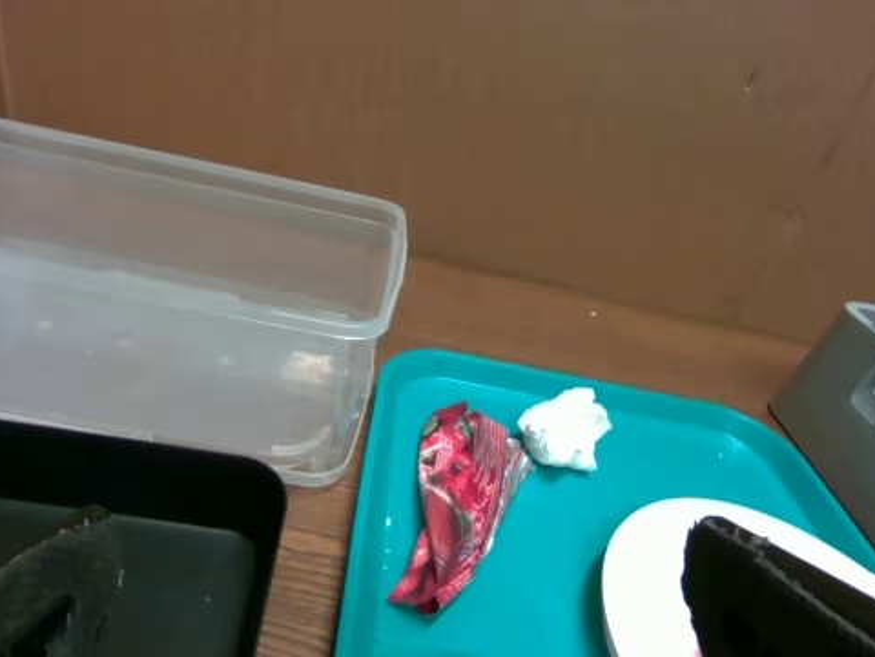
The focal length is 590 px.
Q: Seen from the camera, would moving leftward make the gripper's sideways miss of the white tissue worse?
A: yes
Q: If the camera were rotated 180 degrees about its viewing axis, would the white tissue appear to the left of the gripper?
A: yes
